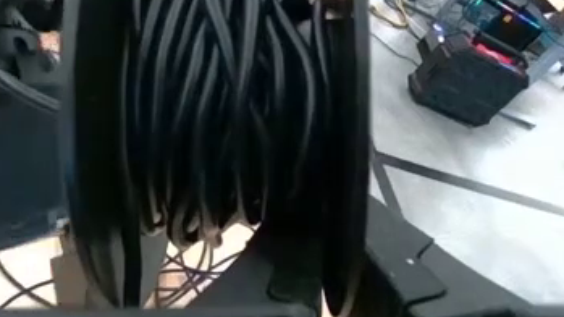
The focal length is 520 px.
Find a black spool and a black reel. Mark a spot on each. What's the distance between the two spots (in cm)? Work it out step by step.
Black spool: at (117, 251), depth ≈ 8.9 cm
Black reel: at (125, 219), depth ≈ 9.0 cm
Gap across the image ≈ 0.5 cm
Depth gap = 9.0 - 8.9 = 0.1 cm
Straight-line distance = √(gap across the image² + depth gap²) = √(0.5² + 0.1²) = 0.5 cm
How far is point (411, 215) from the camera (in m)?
1.960
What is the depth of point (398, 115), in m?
2.488
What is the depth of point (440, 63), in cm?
259.3
